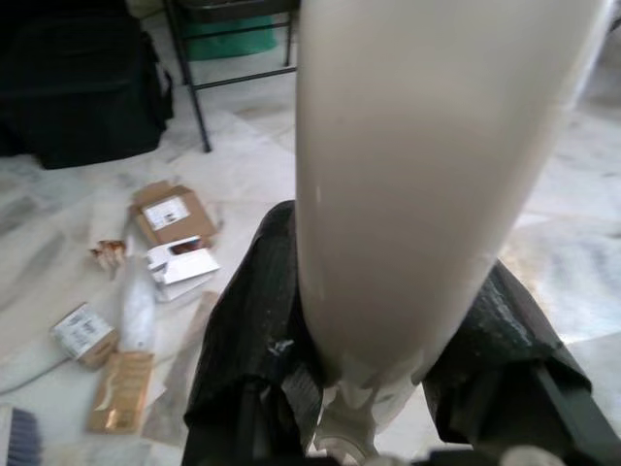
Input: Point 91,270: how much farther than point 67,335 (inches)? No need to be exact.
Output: about 5 in
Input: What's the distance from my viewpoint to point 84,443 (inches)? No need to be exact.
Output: about 29 in
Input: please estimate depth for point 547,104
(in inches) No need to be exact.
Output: about 2 in
